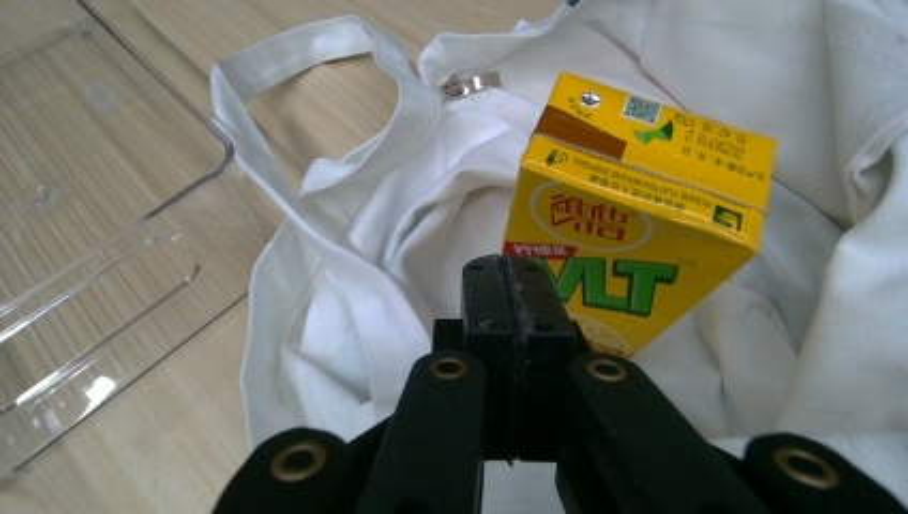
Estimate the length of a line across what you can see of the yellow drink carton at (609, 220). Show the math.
Actual size ~ 6.1 cm
Edges: (517, 191), (741, 262)
Size in pixels = sqrt((741 - 517)**2 + (262 - 191)**2) = 235 px
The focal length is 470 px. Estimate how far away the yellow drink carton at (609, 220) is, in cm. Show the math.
Depth = focal length * actual size / size in pixels = 470 * 6.1 / 235 = 12.2 cm
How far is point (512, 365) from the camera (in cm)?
7.5
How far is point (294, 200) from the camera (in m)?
0.192
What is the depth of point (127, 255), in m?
0.234
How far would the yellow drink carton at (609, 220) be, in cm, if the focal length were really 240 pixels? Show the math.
Depth = focal length * actual size / size in pixels = 240 * 6.1 / 235 = 6.2 cm
